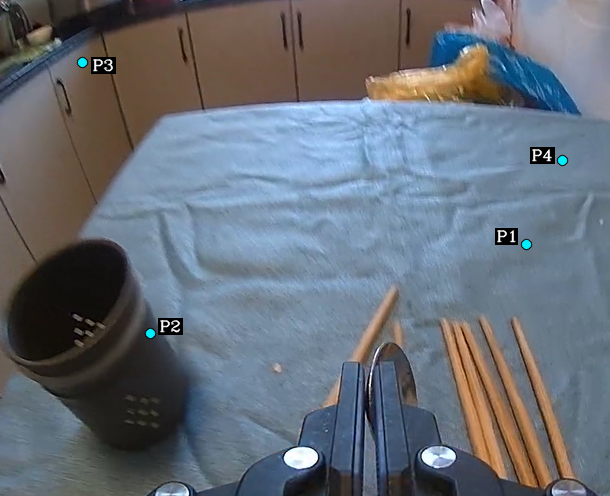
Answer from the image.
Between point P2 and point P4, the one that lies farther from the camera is point P4.
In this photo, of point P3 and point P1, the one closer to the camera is point P1.
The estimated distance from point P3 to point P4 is 57.6 in.
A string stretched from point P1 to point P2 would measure 11.6 in.
